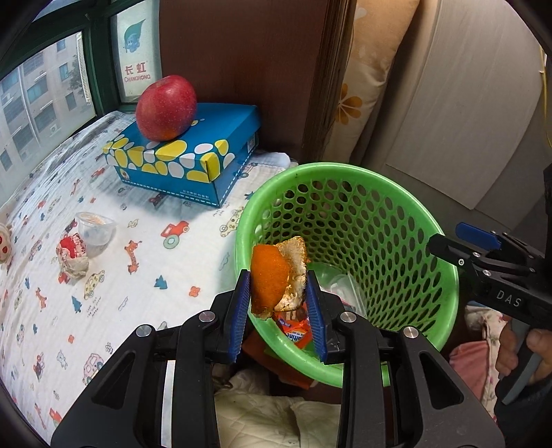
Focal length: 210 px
(1) I need to know: is the spot at [289, 233] nearer the camera than the spot at [155, 177] is?
Options: Yes | No
Solution: No
(2) I need to know: is the spot at [177, 175] nearer the camera than the spot at [447, 181] is?
Options: Yes | No
Solution: Yes
(3) I need to know: is the spot at [397, 191] nearer the camera than the spot at [244, 295] is?
Options: No | Yes
Solution: No
(4) Measure the spot at [447, 181] to the spot at [370, 155], straight line.
Options: 32 centimetres | 22 centimetres
Solution: 32 centimetres
(5) Between the spot at [289, 233] and the spot at [155, 177], what's the distance?
Options: 22 centimetres | 39 centimetres | 12 centimetres
Solution: 22 centimetres
(6) Roughly how far is the spot at [177, 175] from the spot at [244, 295] in the actual scene?
Options: 20 centimetres | 41 centimetres | 28 centimetres | 14 centimetres
Solution: 20 centimetres
